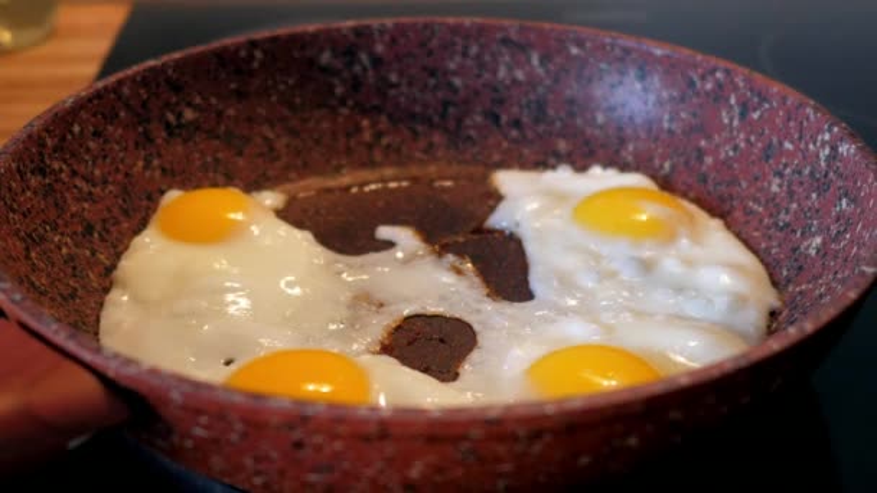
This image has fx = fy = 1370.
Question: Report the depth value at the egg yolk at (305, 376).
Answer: 14.7 inches

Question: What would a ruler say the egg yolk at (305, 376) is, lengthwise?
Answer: 1.5 inches

